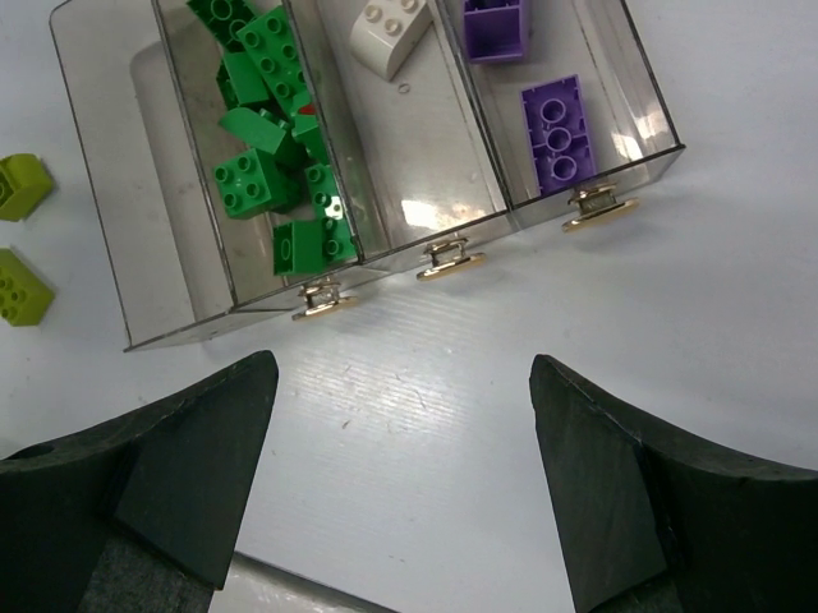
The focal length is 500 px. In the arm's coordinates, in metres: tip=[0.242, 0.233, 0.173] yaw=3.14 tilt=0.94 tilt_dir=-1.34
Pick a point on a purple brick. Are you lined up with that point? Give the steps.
Purple brick: at (552, 107)
Going straight down, the gripper lands at: (494, 342)
Offset right in the picture ≈ 0.037 m
Offset up in the picture ≈ 0.129 m
Picture right, in the arm's axes = (cos(yaw), sin(yaw)) = (cos(3.14), sin(3.14)) = (-1.000, 0.002)
Picture up, in the arm's axes = (-sin(yaw), cos(yaw)) = (-0.002, -1.000)
Move = offset right × picture right + offset up × picture up = 0.037 × (-1.000, 0.002) + 0.129 × (-0.002, -1.000) = (-0.037, -0.129) m
New position = tip + move = (0.242, 0.233) + (-0.037, -0.129) = (0.205, 0.104) m
Distance to move = √((-0.037)² + (-0.129)²) = 0.134 m
Lined up (within 0.02 m)? 0.134 ≥ 0.02, so no
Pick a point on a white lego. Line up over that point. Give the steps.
White lego: at (390, 26)
Going straight down, the gripper lands at: (494, 342)
Offset right in the picture ≈ -0.055 m
Offset up in the picture ≈ 0.188 m
Picture right, in the arm's axes = (cos(yaw), sin(yaw)) = (cos(3.14), sin(3.14)) = (-1.000, 0.002)
Picture up, in the arm's axes = (-sin(yaw), cos(yaw)) = (-0.002, -1.000)
Move = offset right × picture right + offset up × picture up = -0.055 × (-1.000, 0.002) + 0.188 × (-0.002, -1.000) = (0.055, -0.188) m
New position = tip + move = (0.242, 0.233) + (0.055, -0.188) = (0.297, 0.045) m
Distance to move = √(0.055² + (-0.188)²) = 0.196 m
Lined up already (within 0.02 m)? 0.196 ≥ 0.02, so no
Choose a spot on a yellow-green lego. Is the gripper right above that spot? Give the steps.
Yellow-green lego: at (27, 184)
Going straight down, the gripper lands at: (494, 342)
Offset right in the picture ≈ -0.349 m
Offset up in the picture ≈ 0.117 m
Picture right, in the arm's axes = (cos(yaw), sin(yaw)) = (cos(3.14), sin(3.14)) = (-1.000, 0.002)
Picture up, in the arm's axes = (-sin(yaw), cos(yaw)) = (-0.002, -1.000)
Move = offset right × picture right + offset up × picture up = -0.349 × (-1.000, 0.002) + 0.117 × (-0.002, -1.000) = (0.349, -0.118) m
New position = tip + move = (0.242, 0.233) + (0.349, -0.118) = (0.591, 0.115) m
Distance to move = √(0.349² + (-0.118)²) = 0.368 m
Lined up (within 0.02 m)? 0.368 ≥ 0.02, so no
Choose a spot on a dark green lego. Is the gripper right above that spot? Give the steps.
Dark green lego: at (253, 188)
Going straight down, the gripper lands at: (494, 342)
Offset right in the picture ≈ -0.129 m
Offset up in the picture ≈ 0.090 m
Picture right, in the arm's axes = (cos(yaw), sin(yaw)) = (cos(3.14), sin(3.14)) = (-1.000, 0.002)
Picture up, in the arm's axes = (-sin(yaw), cos(yaw)) = (-0.002, -1.000)
Move = offset right × picture right + offset up × picture up = -0.129 × (-1.000, 0.002) + 0.090 × (-0.002, -1.000) = (0.129, -0.090) m
New position = tip + move = (0.242, 0.233) + (0.129, -0.090) = (0.371, 0.143) m
Distance to move = √(0.129² + (-0.090)²) = 0.157 m
Lined up (within 0.02 m)? 0.157 ≥ 0.02, so no
